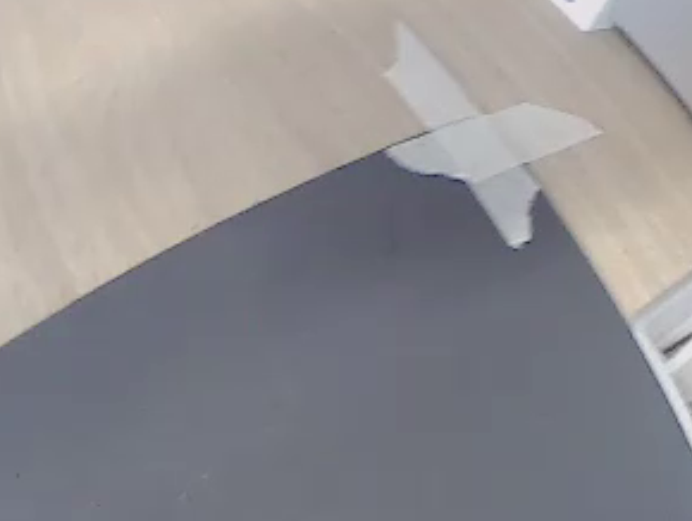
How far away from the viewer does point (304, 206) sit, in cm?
Maybe 27.2 centimetres.
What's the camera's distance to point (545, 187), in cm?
29.5 centimetres, roughly.
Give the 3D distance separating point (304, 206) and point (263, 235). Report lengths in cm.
That's roughly 2.1 centimetres.
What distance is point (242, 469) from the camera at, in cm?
Close to 22.8 centimetres.
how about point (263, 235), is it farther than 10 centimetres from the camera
Yep
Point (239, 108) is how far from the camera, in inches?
Depth: 11.4 inches.
